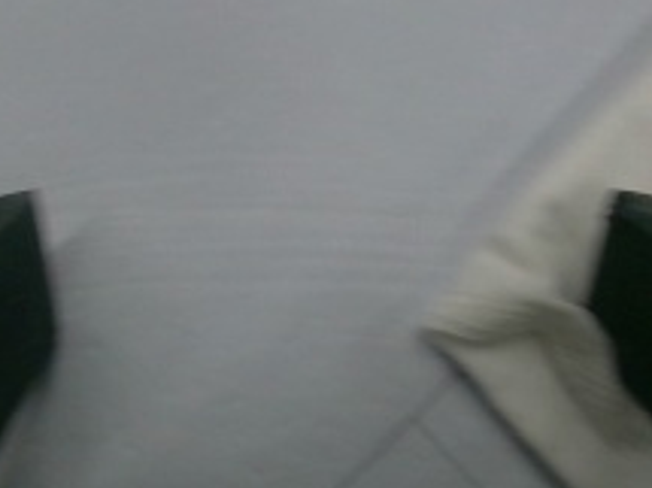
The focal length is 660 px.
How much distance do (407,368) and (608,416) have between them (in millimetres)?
29

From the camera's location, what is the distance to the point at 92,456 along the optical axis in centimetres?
9.1

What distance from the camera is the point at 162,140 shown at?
0.352 ft

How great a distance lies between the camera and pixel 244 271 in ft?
0.334

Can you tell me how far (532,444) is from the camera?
0.095 metres

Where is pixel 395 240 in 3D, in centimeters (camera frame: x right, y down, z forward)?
(1.1, 0.0, 10.5)

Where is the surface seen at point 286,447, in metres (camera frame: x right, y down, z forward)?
(-0.006, 0.030, 0.094)

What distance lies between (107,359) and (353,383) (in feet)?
0.121

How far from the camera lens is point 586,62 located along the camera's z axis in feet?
0.372

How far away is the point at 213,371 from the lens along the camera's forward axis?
0.097 metres

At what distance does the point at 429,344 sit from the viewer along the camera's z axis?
0.330 feet

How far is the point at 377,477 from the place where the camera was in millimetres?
94

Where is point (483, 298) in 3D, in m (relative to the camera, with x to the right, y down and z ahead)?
(0.023, 0.008, 0.098)

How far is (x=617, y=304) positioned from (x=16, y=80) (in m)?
0.098

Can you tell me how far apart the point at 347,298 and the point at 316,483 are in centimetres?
2.8

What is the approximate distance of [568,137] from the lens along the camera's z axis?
108 millimetres

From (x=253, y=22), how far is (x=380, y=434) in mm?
71
